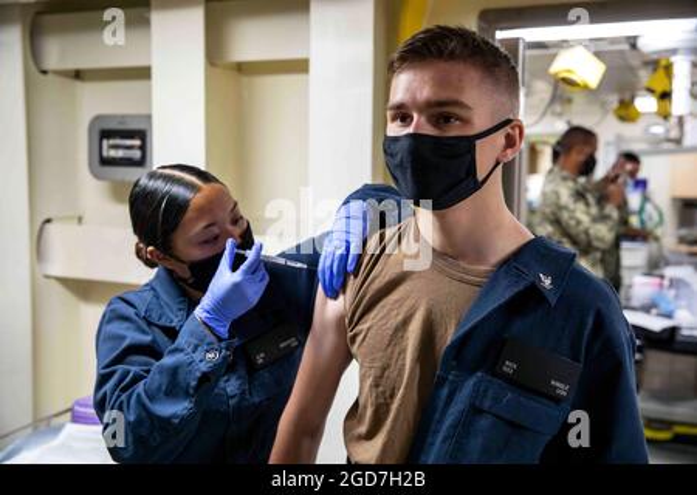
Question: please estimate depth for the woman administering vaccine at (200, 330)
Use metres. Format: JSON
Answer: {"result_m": 1.512}

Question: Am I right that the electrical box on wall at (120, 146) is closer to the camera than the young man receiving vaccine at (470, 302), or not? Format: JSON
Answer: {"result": false}

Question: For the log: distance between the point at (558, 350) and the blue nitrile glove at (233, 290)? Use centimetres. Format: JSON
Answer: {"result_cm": 50.7}

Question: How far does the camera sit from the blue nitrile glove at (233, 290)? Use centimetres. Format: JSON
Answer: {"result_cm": 150.4}

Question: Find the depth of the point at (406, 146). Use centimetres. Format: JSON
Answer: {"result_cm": 138.8}

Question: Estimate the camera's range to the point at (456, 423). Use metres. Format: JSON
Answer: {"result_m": 1.392}

